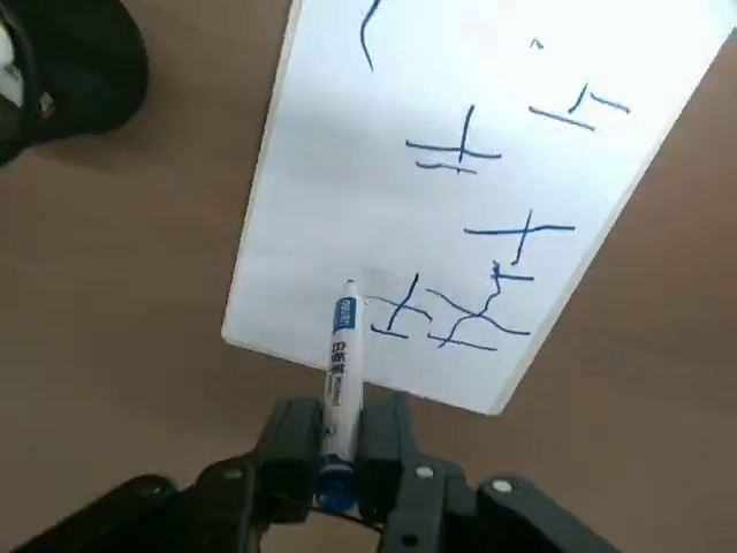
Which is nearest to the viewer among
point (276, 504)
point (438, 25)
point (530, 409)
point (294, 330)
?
point (276, 504)

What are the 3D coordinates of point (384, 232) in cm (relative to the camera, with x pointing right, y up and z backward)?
(0.8, 3.1, -28.4)

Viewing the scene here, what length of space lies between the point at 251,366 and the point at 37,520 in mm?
295

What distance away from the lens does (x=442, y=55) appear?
9.38 inches

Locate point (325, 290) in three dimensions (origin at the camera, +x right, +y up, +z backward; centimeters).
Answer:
(-3.2, -0.7, -30.4)

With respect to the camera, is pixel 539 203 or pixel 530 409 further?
pixel 530 409

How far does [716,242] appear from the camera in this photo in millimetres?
282

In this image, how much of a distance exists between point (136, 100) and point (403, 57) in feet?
0.49

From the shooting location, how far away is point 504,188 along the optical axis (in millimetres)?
269

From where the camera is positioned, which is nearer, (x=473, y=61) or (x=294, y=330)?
(x=473, y=61)

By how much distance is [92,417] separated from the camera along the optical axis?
36.3cm

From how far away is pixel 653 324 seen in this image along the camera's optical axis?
1.016 feet

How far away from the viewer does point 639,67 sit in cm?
23.8

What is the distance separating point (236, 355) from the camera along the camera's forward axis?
0.33 metres

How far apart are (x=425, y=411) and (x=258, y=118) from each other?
0.24m

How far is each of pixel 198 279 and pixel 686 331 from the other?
343 millimetres

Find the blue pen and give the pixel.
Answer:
(343, 351)

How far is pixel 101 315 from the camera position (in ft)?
1.05
